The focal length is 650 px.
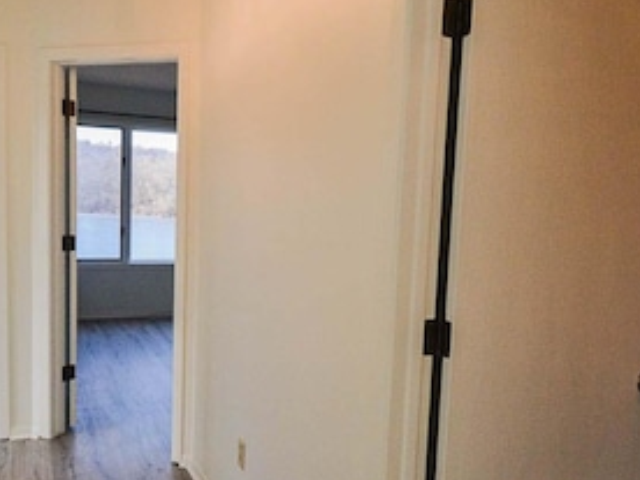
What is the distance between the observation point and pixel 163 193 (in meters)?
7.31

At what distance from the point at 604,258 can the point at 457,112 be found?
0.55 meters

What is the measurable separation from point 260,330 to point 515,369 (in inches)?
41.5

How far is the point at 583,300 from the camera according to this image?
5.45ft

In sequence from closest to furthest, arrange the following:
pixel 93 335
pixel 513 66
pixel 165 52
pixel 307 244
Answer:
pixel 513 66
pixel 307 244
pixel 165 52
pixel 93 335

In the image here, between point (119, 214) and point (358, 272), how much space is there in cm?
587

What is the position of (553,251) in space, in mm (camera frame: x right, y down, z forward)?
(568, 31, 1609)

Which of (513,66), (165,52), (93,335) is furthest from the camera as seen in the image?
(93,335)

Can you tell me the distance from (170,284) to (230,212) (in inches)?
189

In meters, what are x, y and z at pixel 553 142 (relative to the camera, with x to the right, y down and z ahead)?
(0.55, -0.23, 1.58)

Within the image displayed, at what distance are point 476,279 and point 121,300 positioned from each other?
6186 mm

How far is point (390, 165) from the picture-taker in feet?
4.99

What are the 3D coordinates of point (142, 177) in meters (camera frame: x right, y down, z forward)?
(-1.95, -0.68, 7.12)

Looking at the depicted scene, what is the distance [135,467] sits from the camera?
3287 millimetres

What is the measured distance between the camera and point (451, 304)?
1.54m

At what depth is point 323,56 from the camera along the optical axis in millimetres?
1880

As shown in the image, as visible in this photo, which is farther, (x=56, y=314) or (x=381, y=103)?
(x=56, y=314)

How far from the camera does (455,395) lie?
5.06ft

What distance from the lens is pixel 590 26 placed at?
1587 mm

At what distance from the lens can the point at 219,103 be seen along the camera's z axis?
9.50ft

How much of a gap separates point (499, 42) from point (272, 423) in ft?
4.78

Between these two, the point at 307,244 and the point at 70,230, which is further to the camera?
the point at 70,230

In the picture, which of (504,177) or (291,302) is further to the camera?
(291,302)
